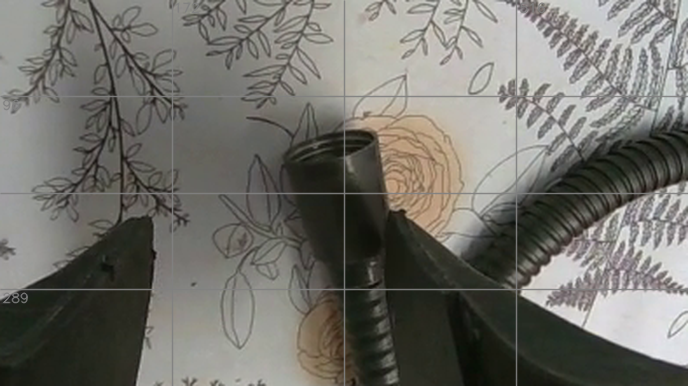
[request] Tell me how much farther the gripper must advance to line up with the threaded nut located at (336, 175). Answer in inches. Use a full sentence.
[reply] Moving straight along its axis, the tool tip reaches the level of the threaded nut located at (336, 175) after 0.3 in.
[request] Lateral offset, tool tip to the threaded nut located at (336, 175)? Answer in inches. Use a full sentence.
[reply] The TCP must translate sideways to align with the threaded nut located at (336, 175), by 0.6 in right.
